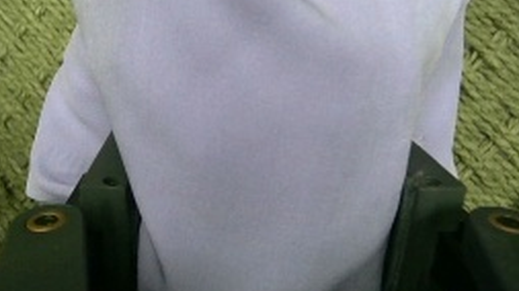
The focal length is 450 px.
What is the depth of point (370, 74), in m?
0.069
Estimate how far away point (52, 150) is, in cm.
11.8
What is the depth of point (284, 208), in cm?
7.2
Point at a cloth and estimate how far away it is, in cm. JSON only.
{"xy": [263, 62], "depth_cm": 6.9}
